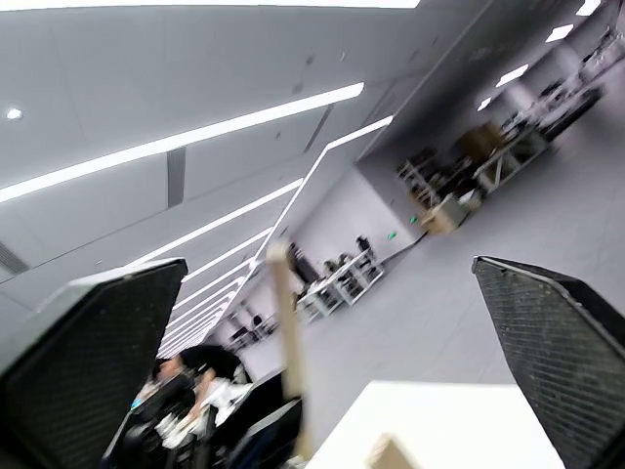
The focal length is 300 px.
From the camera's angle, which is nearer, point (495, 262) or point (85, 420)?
point (85, 420)

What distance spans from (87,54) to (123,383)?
2.162m

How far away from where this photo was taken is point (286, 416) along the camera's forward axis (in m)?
0.199

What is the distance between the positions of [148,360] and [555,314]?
0.096m

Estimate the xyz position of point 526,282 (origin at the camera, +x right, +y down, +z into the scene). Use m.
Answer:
(0.048, 0.008, 0.071)

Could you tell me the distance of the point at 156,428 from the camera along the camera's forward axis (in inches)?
8.39

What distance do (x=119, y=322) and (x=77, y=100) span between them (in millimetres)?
2295

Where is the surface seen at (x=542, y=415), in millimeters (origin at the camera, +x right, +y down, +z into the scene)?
(50, 38, 68)

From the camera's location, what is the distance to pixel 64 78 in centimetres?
155.7

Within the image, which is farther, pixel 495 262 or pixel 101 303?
pixel 495 262

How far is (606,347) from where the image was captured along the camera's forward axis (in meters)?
0.051

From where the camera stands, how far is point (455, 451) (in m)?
0.501

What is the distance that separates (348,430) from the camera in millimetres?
793

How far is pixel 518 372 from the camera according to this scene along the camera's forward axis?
0.077 m

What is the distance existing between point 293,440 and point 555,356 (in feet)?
0.602

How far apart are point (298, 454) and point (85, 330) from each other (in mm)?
190

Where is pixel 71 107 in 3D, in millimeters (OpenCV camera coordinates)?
(-1457, -812, 1698)

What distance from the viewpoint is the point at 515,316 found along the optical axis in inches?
3.02

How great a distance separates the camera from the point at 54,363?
0.163ft

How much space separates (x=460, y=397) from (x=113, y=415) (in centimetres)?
68.4

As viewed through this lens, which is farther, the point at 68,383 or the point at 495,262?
the point at 495,262
